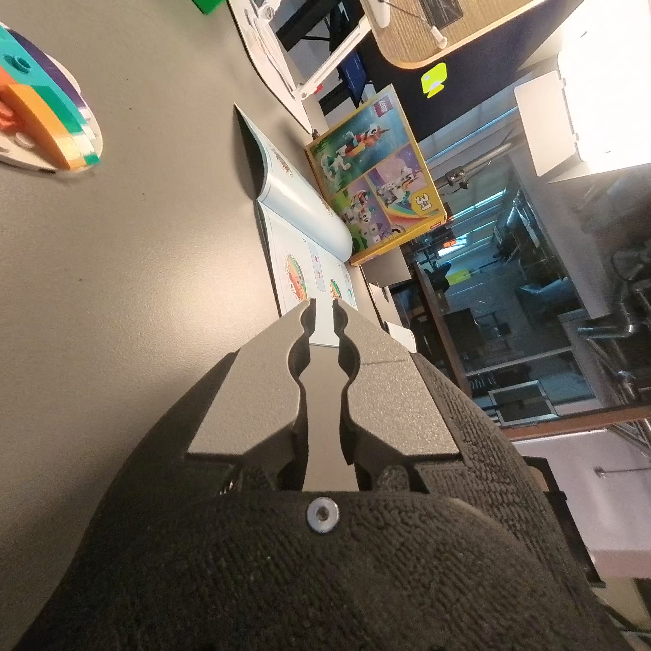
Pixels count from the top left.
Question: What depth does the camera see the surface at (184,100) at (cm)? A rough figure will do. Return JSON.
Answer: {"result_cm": 20}

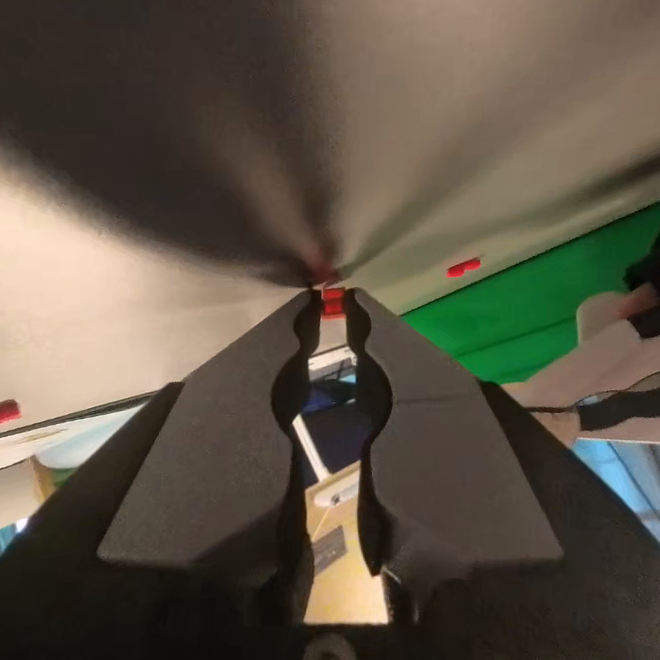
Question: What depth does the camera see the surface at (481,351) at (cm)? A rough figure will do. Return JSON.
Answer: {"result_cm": 38}

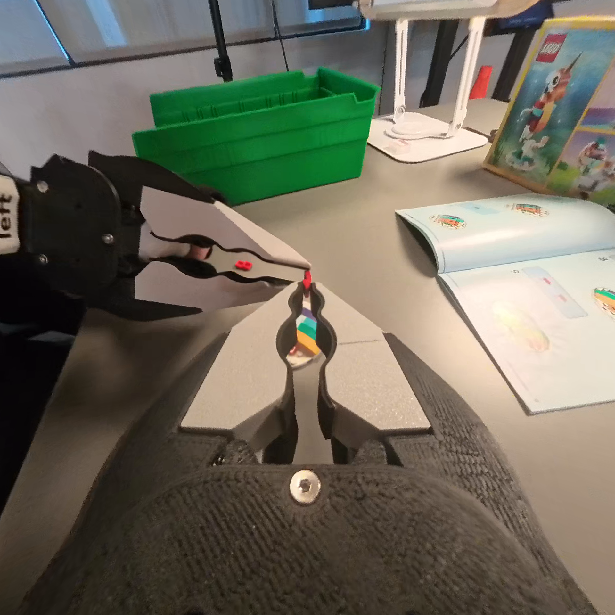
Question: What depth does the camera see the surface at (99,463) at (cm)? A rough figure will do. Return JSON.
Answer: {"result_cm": 16}

